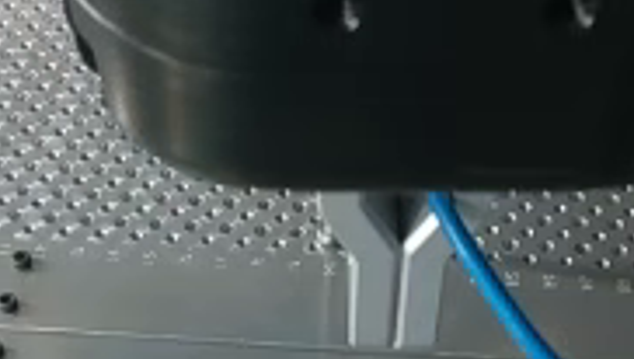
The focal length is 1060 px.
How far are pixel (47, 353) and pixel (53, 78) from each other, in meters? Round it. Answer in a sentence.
The vector from pixel (47, 353) to pixel (53, 78) has a length of 0.22 m.

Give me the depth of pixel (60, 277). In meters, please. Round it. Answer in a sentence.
From where the picture was taken, pixel (60, 277) is about 0.57 m away.

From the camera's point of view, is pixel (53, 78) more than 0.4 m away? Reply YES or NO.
YES

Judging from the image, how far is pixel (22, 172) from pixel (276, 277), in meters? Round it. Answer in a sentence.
The 3D distance between pixel (22, 172) and pixel (276, 277) comes to 0.17 m.

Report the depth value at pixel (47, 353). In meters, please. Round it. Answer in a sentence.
From the viewpoint of this photo, pixel (47, 353) is 0.53 m away.

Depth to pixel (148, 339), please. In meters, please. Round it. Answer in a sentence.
In camera coordinates, pixel (148, 339) has a depth of 0.54 m.

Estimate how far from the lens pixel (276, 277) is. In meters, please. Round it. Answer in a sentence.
Pixel (276, 277) has a depth from the camera of 0.57 m.

